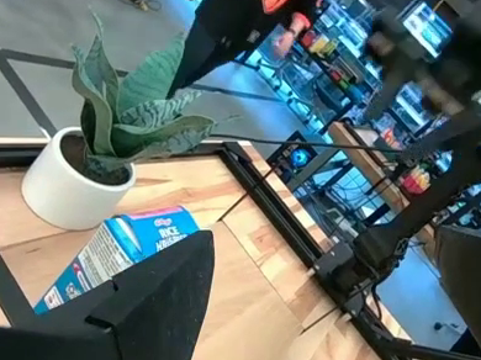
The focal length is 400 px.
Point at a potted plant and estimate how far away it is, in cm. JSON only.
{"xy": [79, 179], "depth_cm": 41.3}
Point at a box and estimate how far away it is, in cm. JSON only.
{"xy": [131, 237], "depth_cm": 26.4}
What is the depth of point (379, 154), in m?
2.288
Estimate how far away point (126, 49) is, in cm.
303.7
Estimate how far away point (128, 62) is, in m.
2.928
